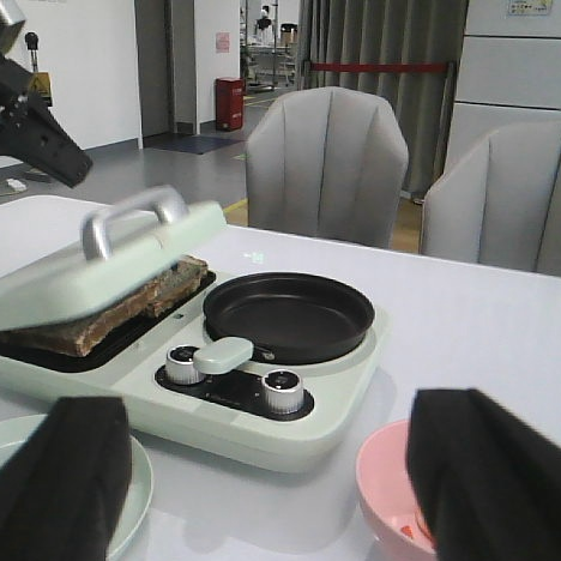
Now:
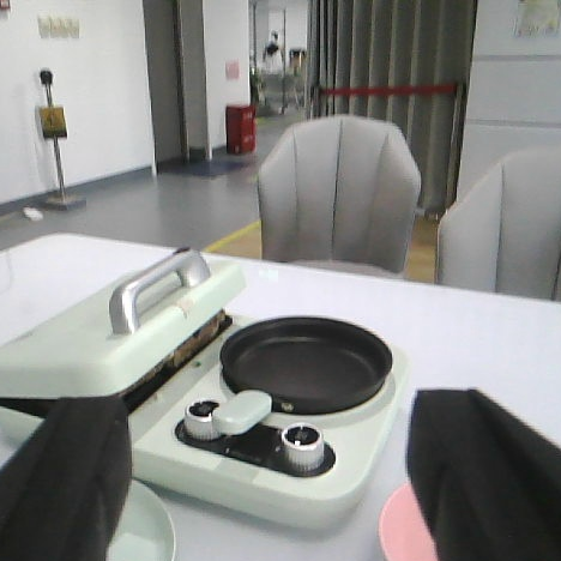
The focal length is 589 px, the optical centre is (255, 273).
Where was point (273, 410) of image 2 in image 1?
[255, 358]
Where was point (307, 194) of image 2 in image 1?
[295, 167]
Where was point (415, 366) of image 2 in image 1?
[396, 326]
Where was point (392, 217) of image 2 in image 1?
[379, 191]
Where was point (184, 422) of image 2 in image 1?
[164, 367]
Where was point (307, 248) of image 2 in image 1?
[293, 221]
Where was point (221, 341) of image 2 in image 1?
[203, 294]
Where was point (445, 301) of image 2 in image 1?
[428, 267]
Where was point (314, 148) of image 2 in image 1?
[303, 119]
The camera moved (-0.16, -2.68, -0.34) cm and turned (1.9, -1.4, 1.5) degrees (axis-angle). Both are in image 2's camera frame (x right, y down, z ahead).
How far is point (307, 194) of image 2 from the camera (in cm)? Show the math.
In image 1: (295, 167)
Lens distortion: small
With the camera's turn undone = (295, 167) rotated by (-1.9, 1.4, -1.5) degrees = (307, 186)
Parallax in y = 186 - 194 = -8 px, too small to triangulate
Estimated depth ≈ 182.4 cm
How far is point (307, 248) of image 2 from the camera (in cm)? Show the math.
In image 1: (293, 221)
Lens distortion: small
With the camera's turn undone = (293, 221) rotated by (-1.9, 1.4, -1.5) degrees = (306, 239)
Parallax in y = 239 - 248 = -9 px, too small to triangulate
Estimated depth ≈ 186.8 cm
